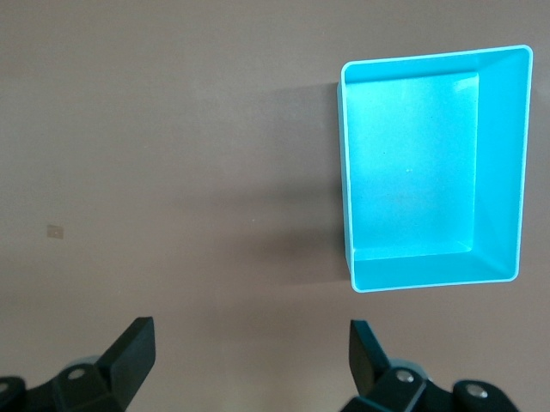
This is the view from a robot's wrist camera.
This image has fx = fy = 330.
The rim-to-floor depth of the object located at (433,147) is 9.9 centimeters.
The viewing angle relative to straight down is 12°.
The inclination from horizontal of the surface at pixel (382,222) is 0°.
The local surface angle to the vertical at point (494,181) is 3°.
